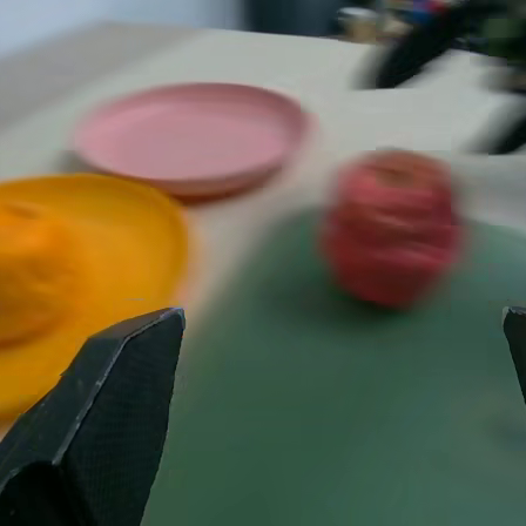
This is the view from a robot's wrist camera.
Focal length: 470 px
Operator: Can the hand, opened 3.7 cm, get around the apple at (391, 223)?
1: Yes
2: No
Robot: 2
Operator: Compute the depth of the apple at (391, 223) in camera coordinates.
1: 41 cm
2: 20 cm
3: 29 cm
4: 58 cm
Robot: 2
